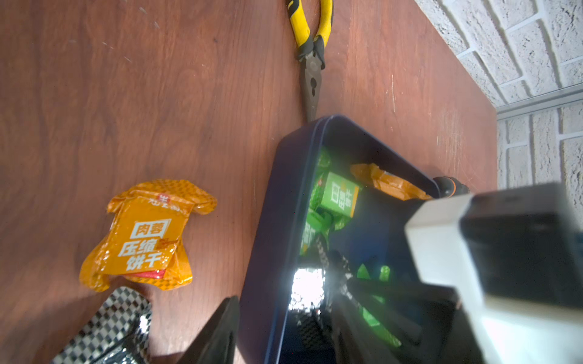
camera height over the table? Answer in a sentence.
It's 16.3 centimeters up.

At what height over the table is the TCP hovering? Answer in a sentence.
The drop is 8.0 centimeters.

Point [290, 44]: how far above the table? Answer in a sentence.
Its height is 0.0 centimeters.

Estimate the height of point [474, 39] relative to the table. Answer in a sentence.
It's 2.9 centimeters up.

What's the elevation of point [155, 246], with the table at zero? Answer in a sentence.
It's 2.4 centimeters up.

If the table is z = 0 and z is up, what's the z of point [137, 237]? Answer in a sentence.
Its height is 2.7 centimeters.

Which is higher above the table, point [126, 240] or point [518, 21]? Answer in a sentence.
It's point [518, 21].

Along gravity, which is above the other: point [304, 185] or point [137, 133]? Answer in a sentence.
Point [304, 185] is higher.

